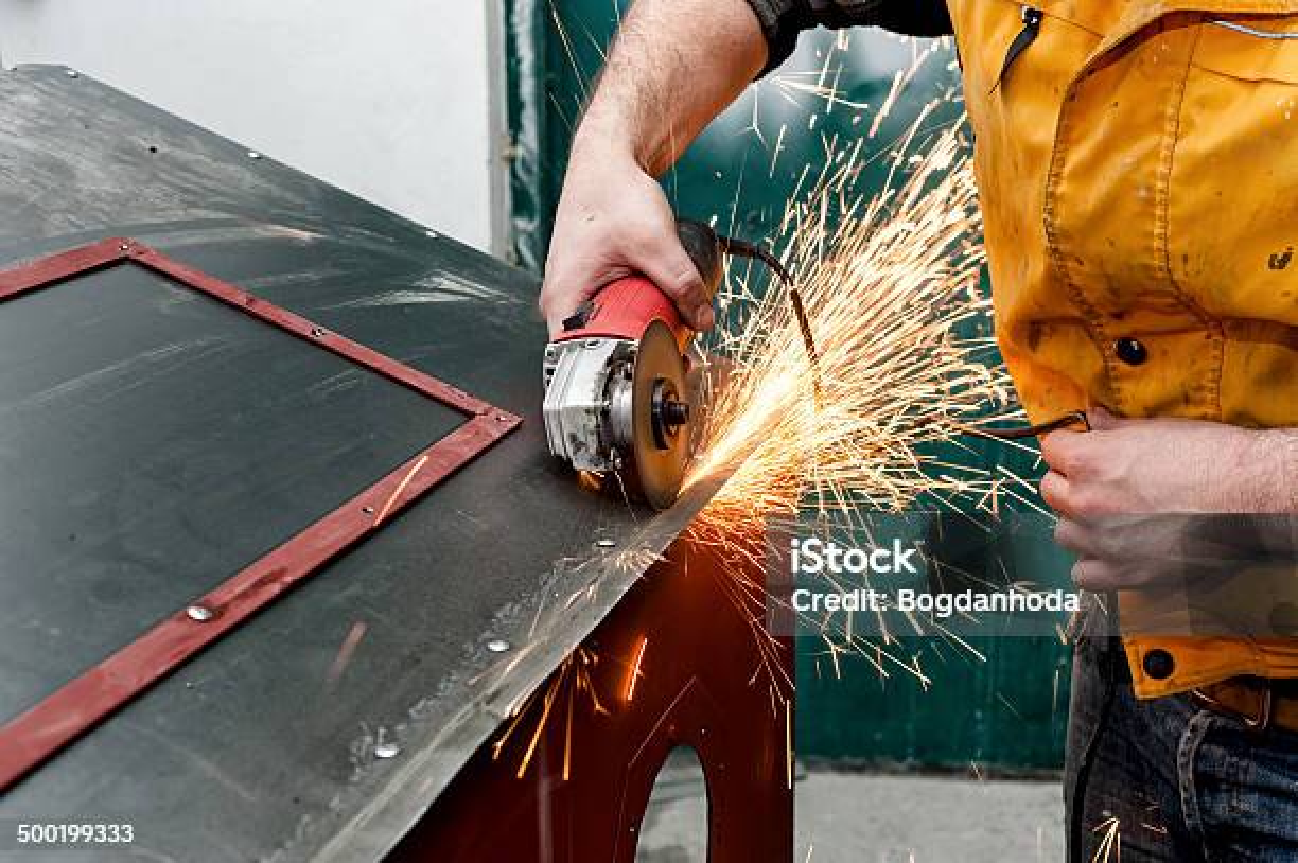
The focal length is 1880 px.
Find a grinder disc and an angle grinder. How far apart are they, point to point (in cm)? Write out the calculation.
Grinder disc: pixel (652, 420), depth: about 115.6 cm
Angle grinder: pixel (633, 376), depth: about 112.7 cm
Difference in the image plane: about 2.9 cm
Depth difference = 115.6 - 112.7 = 2.9 cm
Total distance = sqrt(difference in the image plane^2 + depth difference^2) = sqrt(2.9^2 + 2.9^2) = 4.1 cm
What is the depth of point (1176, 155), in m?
1.029
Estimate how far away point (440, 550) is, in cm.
108.7
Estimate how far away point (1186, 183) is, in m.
1.027
